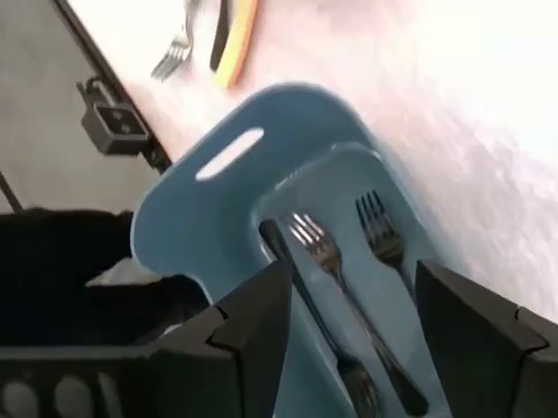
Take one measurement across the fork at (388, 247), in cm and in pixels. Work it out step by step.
Physical size ~ 2.5 cm
Edges: (375, 255), (401, 240)
Size in pixels = sqrt((401 - 375)**2 + (255 - 240)**2) = 30 px
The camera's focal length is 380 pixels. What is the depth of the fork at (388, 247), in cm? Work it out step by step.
Depth = focal length * physical size / size in pixels = 380 * 2.5 / 30 = 31.7 cm
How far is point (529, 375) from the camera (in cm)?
5.6
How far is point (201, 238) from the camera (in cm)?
30.5
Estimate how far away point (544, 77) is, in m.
0.257
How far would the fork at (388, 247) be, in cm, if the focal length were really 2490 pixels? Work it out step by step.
Depth = focal length * physical size / size in pixels = 2490 * 2.5 / 30 = 207.5 cm
